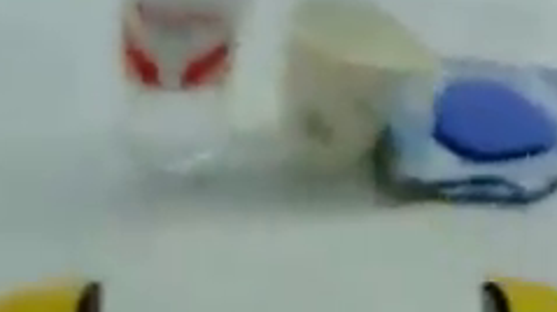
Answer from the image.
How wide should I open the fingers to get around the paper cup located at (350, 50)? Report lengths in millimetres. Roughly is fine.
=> 85 mm
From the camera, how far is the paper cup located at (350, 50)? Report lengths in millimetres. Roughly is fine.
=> 230 mm
